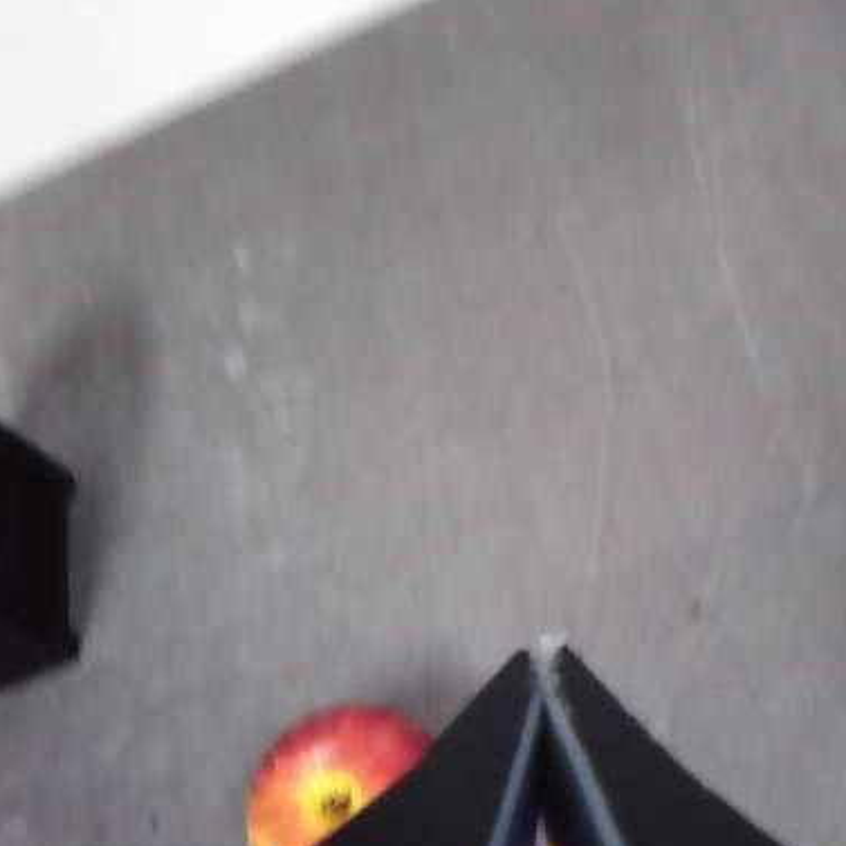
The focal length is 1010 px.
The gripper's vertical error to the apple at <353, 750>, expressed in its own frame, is 15.0 centimetres down.
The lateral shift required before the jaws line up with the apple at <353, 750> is 6.9 centimetres to the left.
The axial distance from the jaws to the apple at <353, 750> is 18.9 centimetres.
